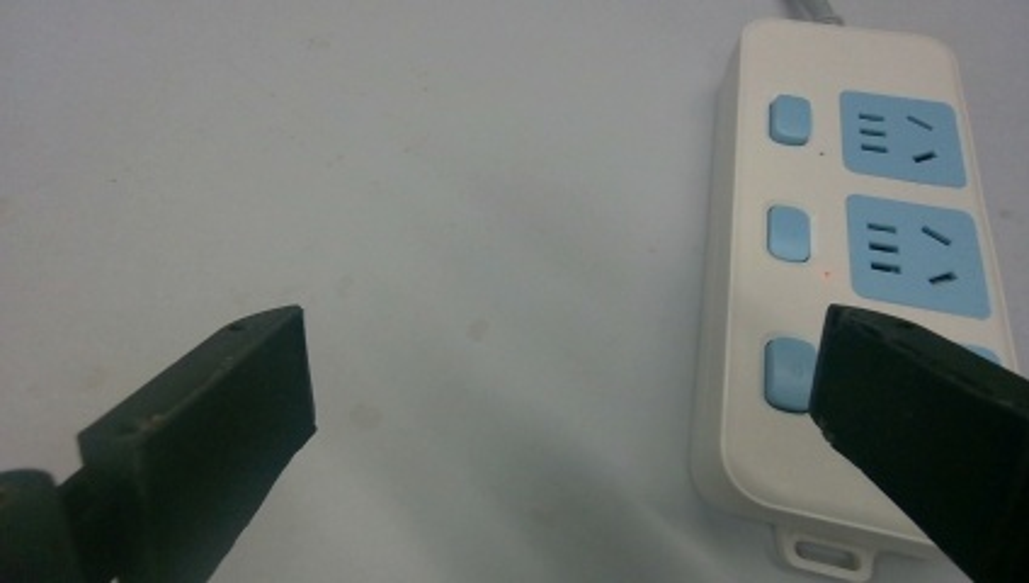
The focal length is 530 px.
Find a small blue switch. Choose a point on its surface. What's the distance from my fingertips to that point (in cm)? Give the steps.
Where the fingertips would meet: pixel (555, 321), depth ≈ 11.2 cm
Small blue switch: pixel (792, 108), depth ≈ 16.4 cm
Forward = object depth − fingertip depth = 16.4 − 11.2 = 5.2 cm
Right of the fingertips ≈ 7.9 cm
Down from the fingertips ≈ -6.4 cm
Straight-line distance = √(forward² + right² + down²) = √(5.2² + 7.9² + (-6.4)²) = 11.4 cm
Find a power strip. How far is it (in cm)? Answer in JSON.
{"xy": [848, 222], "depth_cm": 14.8}
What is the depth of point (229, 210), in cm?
19.1
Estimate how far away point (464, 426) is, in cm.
15.4
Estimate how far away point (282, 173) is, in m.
0.199
